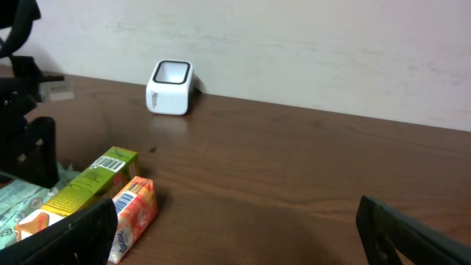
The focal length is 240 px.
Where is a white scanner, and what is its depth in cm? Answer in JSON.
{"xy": [169, 88], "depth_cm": 48.4}
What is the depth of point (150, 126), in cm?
46.5
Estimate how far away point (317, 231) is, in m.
0.285
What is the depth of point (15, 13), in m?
0.202
